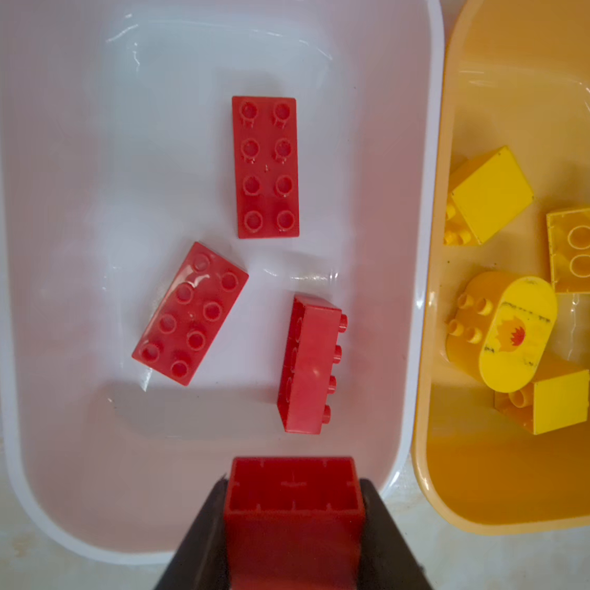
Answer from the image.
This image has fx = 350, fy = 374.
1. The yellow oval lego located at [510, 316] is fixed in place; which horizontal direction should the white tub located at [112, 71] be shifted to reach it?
right
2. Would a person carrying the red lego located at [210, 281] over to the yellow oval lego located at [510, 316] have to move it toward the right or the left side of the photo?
right
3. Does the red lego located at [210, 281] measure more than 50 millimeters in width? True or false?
false
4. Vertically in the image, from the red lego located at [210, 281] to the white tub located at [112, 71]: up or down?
up
